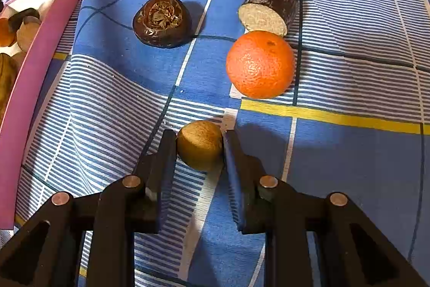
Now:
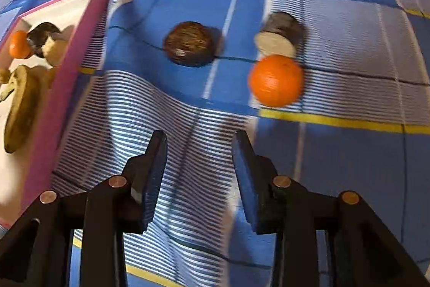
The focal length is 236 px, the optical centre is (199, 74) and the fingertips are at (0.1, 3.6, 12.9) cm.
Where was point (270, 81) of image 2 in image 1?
[249, 64]
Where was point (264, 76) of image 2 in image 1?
[243, 56]
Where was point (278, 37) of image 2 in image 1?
[265, 10]
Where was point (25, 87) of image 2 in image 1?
[0, 76]
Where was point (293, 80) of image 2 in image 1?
[282, 63]
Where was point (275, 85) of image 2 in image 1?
[256, 69]
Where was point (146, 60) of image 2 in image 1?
[114, 42]
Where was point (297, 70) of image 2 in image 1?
[290, 50]
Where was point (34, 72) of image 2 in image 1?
[14, 60]
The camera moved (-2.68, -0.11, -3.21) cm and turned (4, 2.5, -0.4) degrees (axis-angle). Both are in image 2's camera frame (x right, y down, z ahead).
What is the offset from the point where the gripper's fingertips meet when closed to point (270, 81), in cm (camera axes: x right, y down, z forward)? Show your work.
Match in image 1: (249, 64)
Lens distortion: small
With the camera's turn undone = (249, 64) rotated by (-4, -2.5, 0.4) degrees = (238, 81)
Parallax in x = 238 - 270 = -32 px
Pixels from centre = 238 - 199 = 39 px
Depth = (focal length * move right - pixels from centre * move ahead) / parallax = (236 * (-2.68) - 39 * (-3.21)) / (-32) = (-632.48 - (-125.19)) / (-32) = -507.29 / (-32) = 15.9 cm
Right of the camera ~ 4.9 cm
Down from the camera ~ 0.5 cm
From the fingertips = (right, down, depth) - fingertips = (4.9, 0.5, 15.9) - (0.1, 3.6, 12.9) = (4.8, -3.1, 3.0) cm
Would the fingertips close on that exact spot? no
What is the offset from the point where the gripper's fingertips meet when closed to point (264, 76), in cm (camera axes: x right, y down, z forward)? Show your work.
Match in image 1: (243, 56)
Lens distortion: small
With the camera's turn undone = (243, 56) rotated by (-4, -2.5, 0.4) degrees = (232, 73)
Parallax in x = 232 - 264 = -32 px
Pixels from centre = 232 - 199 = 33 px
Depth = (focal length * move right - pixels from centre * move ahead) / parallax = (236 * (-2.68) - 33 * (-3.21)) / (-32) = (-632.48 - (-105.93)) / (-32) = -526.55 / (-32) = 16.5 cm
Right of the camera ~ 4.7 cm
Down from the camera ~ 0.1 cm
From the fingertips = (right, down, depth) - fingertips = (4.7, 0.1, 16.5) - (0.1, 3.6, 12.9) = (4.6, -3.5, 3.6) cm
Would the fingertips close on that exact spot? no
